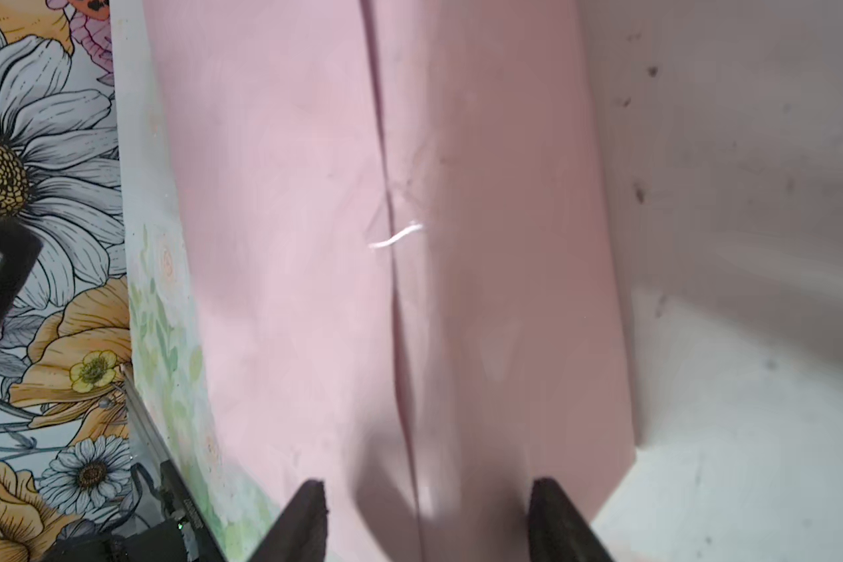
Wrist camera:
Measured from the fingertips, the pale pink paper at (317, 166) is 7.1 centimeters away.
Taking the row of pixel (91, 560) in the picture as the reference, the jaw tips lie above it.
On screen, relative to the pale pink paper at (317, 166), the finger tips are lower.
